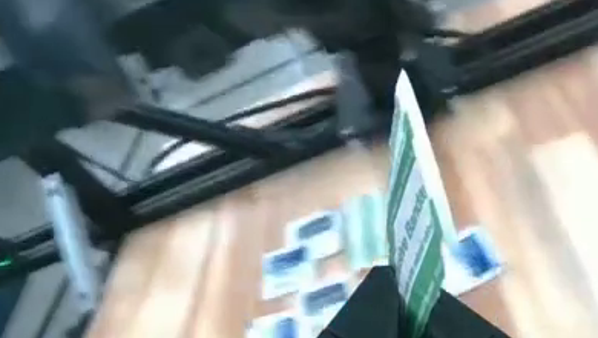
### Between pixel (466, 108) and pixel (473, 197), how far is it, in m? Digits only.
0.118

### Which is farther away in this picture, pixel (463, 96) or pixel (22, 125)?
pixel (463, 96)

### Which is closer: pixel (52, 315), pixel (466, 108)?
pixel (466, 108)

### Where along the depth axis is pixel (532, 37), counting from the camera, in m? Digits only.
0.467

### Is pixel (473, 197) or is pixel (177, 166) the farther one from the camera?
pixel (177, 166)

